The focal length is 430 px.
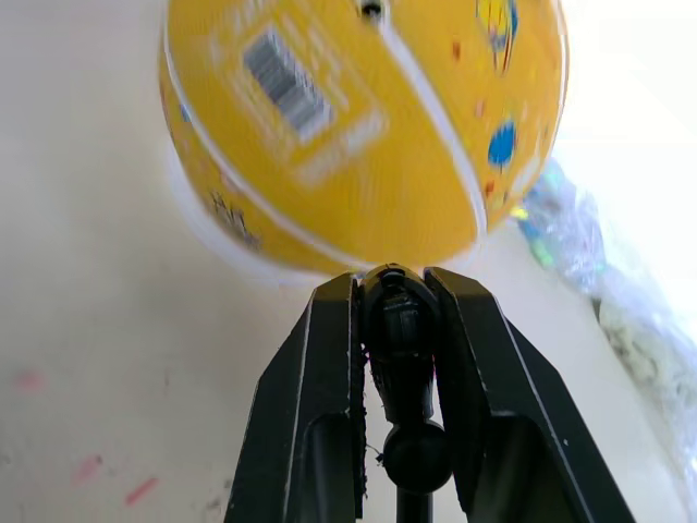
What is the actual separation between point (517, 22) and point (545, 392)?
10.4 cm

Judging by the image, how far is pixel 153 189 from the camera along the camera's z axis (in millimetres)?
201

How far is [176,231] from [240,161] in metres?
0.081

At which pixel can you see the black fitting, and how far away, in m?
(402, 328), 0.083 m

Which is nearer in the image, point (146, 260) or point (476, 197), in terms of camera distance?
point (476, 197)

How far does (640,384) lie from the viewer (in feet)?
1.651

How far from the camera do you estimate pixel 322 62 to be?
11.4 centimetres

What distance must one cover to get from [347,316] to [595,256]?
557 millimetres

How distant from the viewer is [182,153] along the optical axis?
160mm

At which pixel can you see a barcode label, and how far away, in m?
[285, 80], 0.118 m

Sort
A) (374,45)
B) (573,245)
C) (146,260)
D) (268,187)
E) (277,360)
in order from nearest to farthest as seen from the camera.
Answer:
(277,360) → (374,45) → (268,187) → (146,260) → (573,245)

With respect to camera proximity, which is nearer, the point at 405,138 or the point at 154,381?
the point at 405,138

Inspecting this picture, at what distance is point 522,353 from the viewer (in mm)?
67

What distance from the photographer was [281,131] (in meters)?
0.124

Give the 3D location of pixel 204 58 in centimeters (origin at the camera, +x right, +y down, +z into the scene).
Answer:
(-4.2, -5.9, 12.4)

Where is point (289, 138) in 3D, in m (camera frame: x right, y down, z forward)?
(-0.017, -0.035, 0.125)

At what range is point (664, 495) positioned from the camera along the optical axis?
0.423m

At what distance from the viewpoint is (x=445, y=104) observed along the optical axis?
11.7 centimetres

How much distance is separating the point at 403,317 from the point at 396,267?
1.6 centimetres
